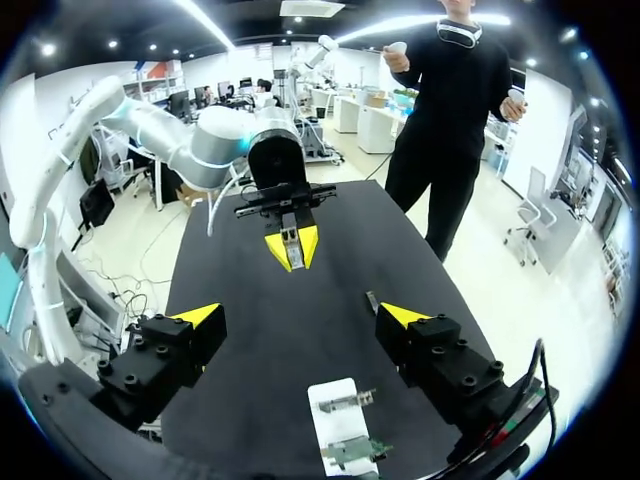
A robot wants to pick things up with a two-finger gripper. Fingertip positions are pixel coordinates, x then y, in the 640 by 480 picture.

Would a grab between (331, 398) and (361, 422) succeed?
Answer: No

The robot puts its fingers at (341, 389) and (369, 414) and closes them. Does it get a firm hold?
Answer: Yes

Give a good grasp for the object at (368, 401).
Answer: [[358, 385], [360, 413]]

